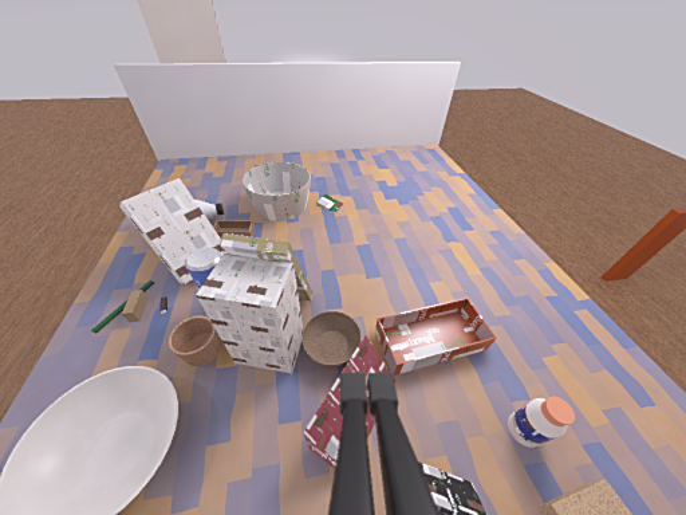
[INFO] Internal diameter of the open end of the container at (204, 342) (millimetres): 60 millimeters
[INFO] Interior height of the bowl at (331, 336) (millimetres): 31 millimeters
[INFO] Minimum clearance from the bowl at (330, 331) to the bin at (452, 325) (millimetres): 34 millimeters
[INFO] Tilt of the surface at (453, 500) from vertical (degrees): 36 degrees
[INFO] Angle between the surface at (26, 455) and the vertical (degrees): 30 degrees
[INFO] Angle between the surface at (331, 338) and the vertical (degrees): 89 degrees
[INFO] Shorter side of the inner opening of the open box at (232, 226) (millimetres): 39 millimeters
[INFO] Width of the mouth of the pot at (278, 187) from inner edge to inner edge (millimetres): 166 millimeters
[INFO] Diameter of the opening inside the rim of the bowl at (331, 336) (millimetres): 94 millimeters
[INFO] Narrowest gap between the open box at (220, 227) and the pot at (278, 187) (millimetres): 35 millimeters
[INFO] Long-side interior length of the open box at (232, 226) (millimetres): 83 millimeters
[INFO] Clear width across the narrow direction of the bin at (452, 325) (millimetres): 79 millimeters
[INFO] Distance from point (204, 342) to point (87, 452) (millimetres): 182 millimeters
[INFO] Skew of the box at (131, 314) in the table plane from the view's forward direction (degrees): 12 degrees
